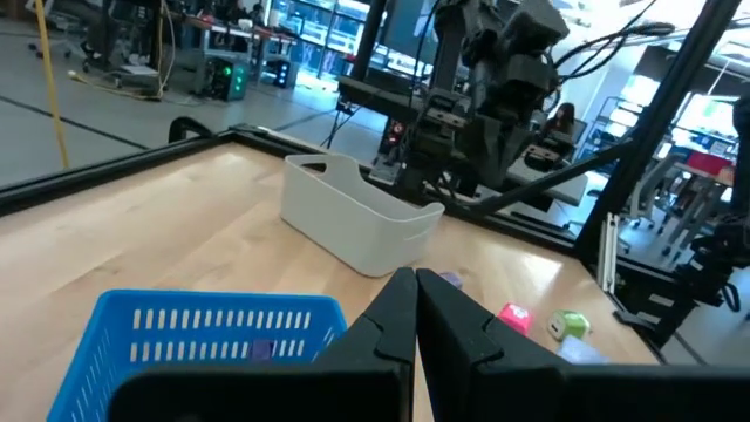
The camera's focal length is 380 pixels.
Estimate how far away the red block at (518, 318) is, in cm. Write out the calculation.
Actual size ≈ 3.1 cm
Edge pixels: (503, 308), (529, 325)
Size in pixels = √((529 − 503)² + (325 − 308)²) = 31 px
Depth = focal length × actual size / size in pixels = 380 × 3.1 / 31 = 38.0 cm
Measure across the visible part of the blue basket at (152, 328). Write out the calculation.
Actual size ≈ 14.6 cm
Edge pixels: (71, 366), (314, 296)
Size in pixels = √((314 − 71)² + (366 − 296)²) = 253 px
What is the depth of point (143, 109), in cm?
352.9
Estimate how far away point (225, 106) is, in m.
4.40
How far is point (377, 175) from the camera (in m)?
0.78
